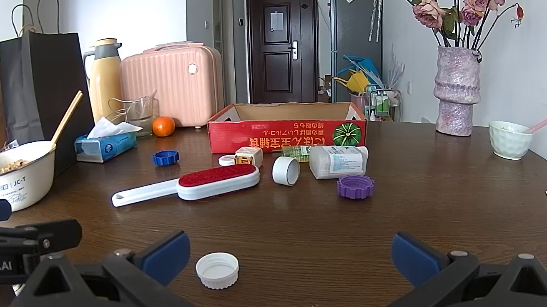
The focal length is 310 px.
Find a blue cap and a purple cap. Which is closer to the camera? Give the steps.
Blue cap: pixel (165, 158), depth ≈ 58.0 cm
Purple cap: pixel (356, 186), depth ≈ 44.3 cm
Compare the depths: 44.3 < 58.0
Closer to the camera: purple cap
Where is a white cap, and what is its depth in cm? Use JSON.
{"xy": [217, 270], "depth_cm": 27.9}
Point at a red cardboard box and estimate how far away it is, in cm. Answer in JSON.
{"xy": [287, 133], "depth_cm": 62.6}
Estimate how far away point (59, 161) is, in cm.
55.0
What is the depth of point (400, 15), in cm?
221.0
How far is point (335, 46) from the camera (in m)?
3.175
